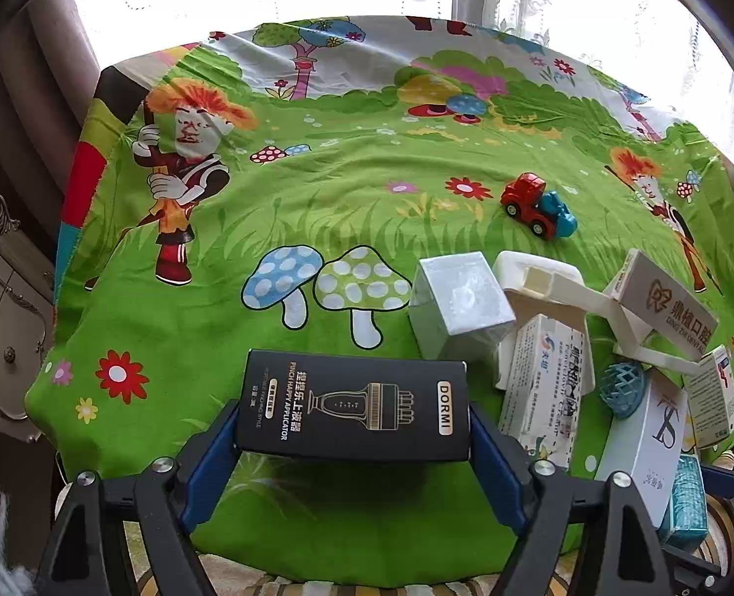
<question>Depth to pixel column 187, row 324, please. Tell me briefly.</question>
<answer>Pixel column 187, row 324 has a depth from the camera of 15.8cm.</answer>
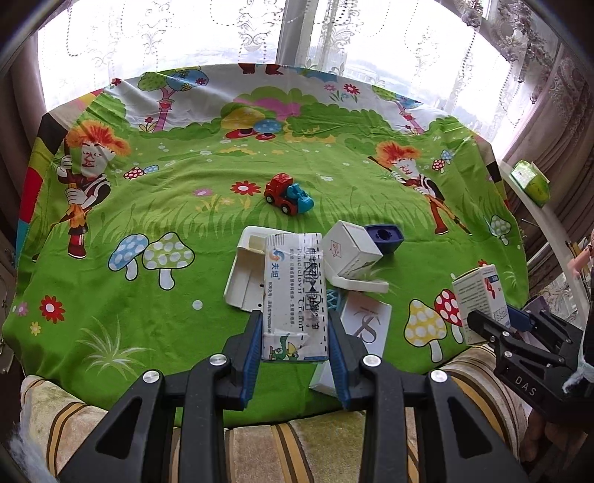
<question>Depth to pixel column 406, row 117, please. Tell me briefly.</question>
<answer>Pixel column 406, row 117 has a depth from the camera of 47.5cm.</answer>
